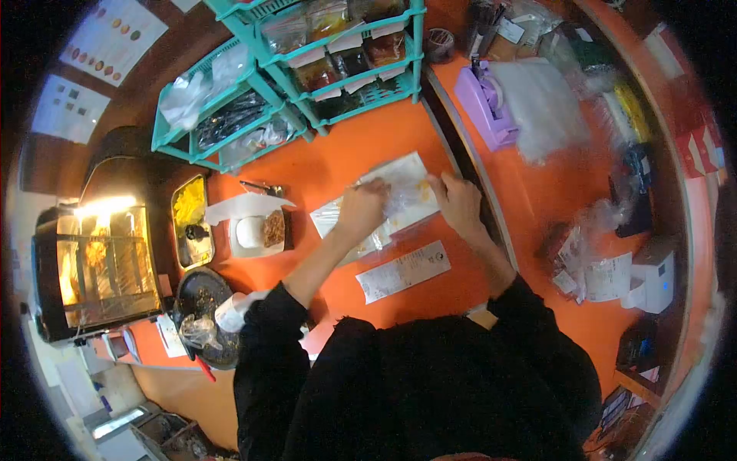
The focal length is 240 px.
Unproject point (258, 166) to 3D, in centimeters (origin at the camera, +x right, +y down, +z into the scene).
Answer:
(-35.0, -22.0, 64.0)

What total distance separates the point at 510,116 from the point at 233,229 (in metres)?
0.780

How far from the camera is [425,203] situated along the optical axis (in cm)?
39.3

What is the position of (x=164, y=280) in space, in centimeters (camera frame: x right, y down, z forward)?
(-76.0, 15.3, 59.9)

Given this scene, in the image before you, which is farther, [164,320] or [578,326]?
[164,320]

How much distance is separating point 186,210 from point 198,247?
139mm

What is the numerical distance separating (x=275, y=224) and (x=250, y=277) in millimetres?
171

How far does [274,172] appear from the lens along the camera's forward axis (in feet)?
2.101

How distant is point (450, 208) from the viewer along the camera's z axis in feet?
1.148

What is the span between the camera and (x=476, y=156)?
1.578ft

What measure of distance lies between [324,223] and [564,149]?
60.0 cm

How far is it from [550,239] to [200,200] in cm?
99.5

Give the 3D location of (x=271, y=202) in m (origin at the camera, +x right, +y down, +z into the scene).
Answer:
(-0.281, -0.099, 0.607)

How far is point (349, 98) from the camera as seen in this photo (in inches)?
23.00

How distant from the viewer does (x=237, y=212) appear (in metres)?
0.595

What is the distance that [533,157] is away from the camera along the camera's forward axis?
44.4 cm

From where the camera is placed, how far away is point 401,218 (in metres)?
0.394

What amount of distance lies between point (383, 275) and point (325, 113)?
465 millimetres

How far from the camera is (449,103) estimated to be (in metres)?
0.486
